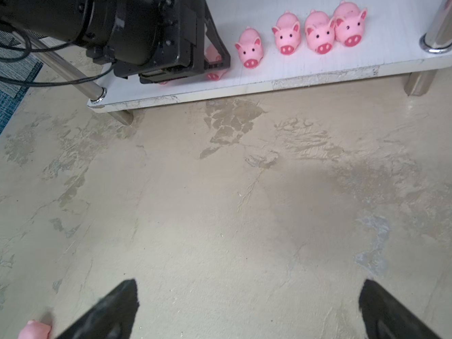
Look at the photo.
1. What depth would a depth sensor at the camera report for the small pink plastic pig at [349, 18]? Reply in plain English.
That's 24.7cm.
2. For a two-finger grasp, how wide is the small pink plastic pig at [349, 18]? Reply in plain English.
Something like 3.2cm.
